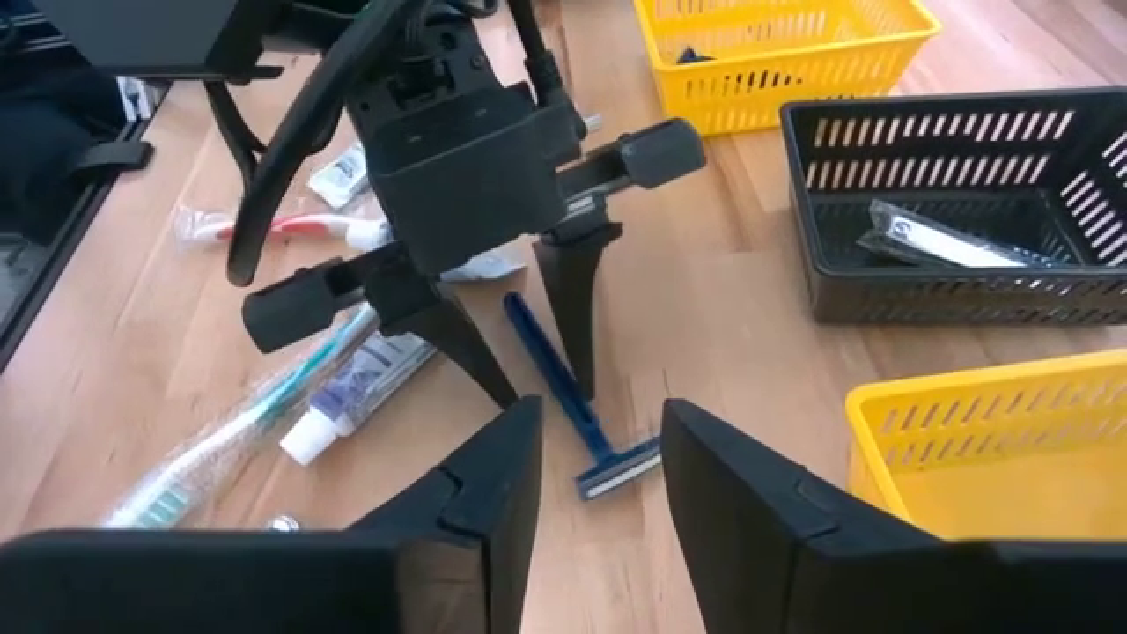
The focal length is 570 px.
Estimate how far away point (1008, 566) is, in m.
0.034
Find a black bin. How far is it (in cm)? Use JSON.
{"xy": [987, 210], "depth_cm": 29.6}
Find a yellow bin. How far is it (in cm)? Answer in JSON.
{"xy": [780, 57], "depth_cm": 31.1}
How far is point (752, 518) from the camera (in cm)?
6.8
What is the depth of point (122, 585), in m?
0.035
